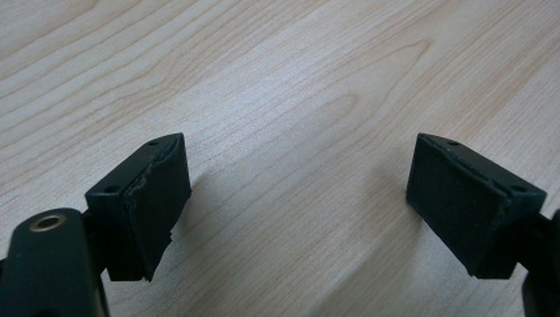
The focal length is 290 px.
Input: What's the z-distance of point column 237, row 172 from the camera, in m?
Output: 0.105 m
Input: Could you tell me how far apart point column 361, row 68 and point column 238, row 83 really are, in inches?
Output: 2.1 in
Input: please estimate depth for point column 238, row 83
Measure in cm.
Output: 12.1 cm
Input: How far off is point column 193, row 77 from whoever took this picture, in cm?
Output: 12.2 cm
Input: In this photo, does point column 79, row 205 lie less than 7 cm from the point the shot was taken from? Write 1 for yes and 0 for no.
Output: 0
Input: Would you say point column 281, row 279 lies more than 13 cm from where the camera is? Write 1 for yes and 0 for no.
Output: 0
